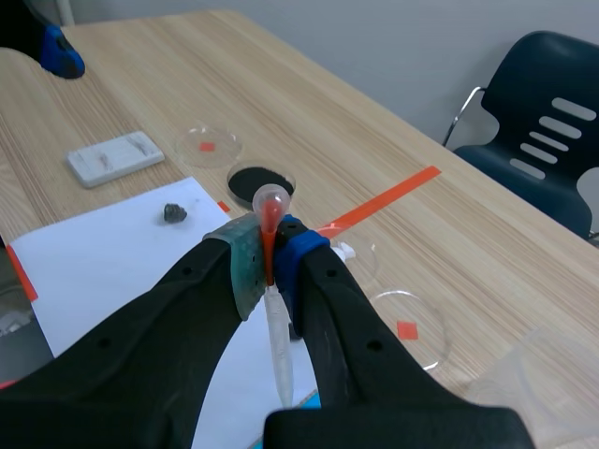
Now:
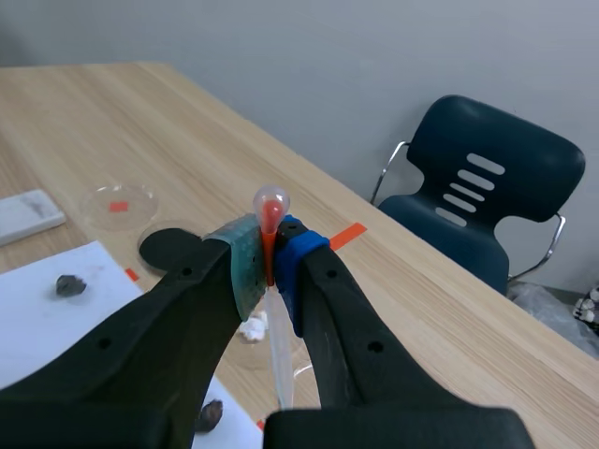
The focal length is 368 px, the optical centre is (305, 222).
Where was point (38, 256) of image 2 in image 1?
[145, 188]
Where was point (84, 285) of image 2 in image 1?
[185, 214]
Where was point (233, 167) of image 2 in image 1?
[308, 111]
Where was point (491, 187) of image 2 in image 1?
[578, 135]
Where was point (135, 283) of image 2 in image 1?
[227, 214]
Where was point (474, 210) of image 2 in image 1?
[554, 160]
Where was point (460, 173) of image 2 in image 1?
[542, 120]
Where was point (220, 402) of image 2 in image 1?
hidden
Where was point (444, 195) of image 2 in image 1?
[521, 145]
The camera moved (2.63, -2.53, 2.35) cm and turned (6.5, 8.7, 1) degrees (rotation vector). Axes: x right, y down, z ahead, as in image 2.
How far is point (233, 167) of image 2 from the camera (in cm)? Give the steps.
In image 1: (308, 111)
Lens distortion: small
Without the rotation = (308, 111) rotated by (-6.5, -8.7, -1) degrees = (251, 155)
Shift in x = 251 - 233 = 18 px
Pixels from centre = 251 - 305 = -54 px
Depth = (focal length * move right - pixels from centre * move ahead) / shift = (368 * 2.63 - (-54) * 2.35) / 18 = (967.84 - (-126.9)) / 18 = 1094.74 / 18 = 60.8 cm
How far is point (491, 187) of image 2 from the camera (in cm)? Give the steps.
In image 1: (578, 135)
Lens distortion: small
Without the rotation = (578, 135) rotated by (-6.5, -8.7, -1) degrees = (494, 180)
Shift in y = 180 - 187 = -7 px, too small to triangulate
Depth ~ 104.3 cm
